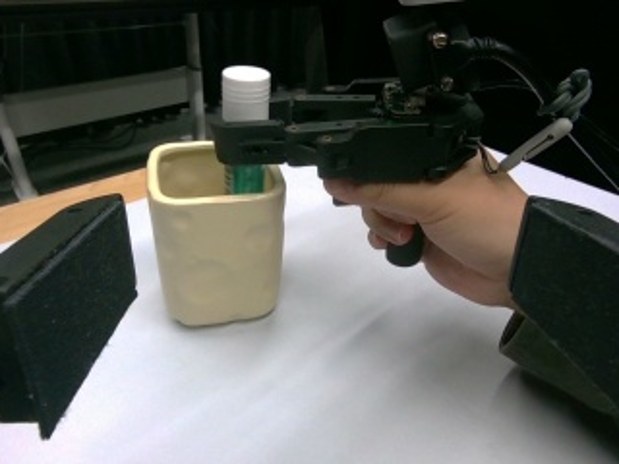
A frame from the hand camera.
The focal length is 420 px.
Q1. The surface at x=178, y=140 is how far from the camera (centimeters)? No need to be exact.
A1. The surface at x=178, y=140 sits about 213 cm away.

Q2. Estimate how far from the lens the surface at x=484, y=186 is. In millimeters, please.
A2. 230 mm.

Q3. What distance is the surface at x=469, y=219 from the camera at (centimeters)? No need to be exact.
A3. Looks like 23 cm.

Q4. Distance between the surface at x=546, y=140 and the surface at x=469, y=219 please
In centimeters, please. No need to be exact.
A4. Approximately 6 cm.

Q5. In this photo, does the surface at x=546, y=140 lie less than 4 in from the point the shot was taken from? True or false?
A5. False.

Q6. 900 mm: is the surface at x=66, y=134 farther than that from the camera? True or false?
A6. True.

